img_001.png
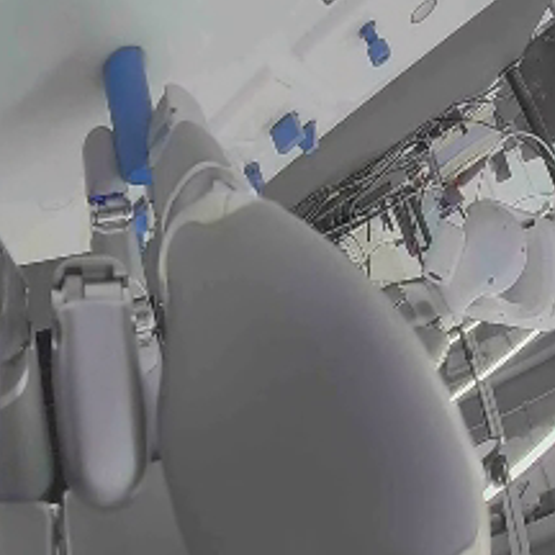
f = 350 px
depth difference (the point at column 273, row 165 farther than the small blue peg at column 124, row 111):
24.2cm
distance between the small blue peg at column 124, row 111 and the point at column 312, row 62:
13.2cm
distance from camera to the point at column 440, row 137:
63.6cm
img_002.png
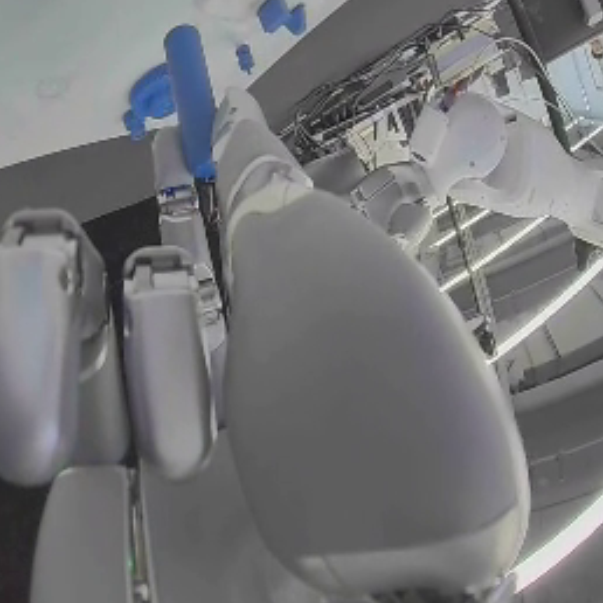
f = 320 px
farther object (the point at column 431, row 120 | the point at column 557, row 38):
the point at column 557, row 38
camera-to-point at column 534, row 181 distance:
32.8cm
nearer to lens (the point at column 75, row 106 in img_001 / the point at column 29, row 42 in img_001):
the point at column 29, row 42 in img_001
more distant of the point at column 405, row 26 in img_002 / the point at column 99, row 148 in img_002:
the point at column 405, row 26 in img_002
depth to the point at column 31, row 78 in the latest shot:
12.6cm
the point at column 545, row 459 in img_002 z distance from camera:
215.3cm
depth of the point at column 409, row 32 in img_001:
21.9cm
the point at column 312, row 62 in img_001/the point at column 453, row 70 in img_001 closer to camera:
the point at column 312, row 62 in img_001
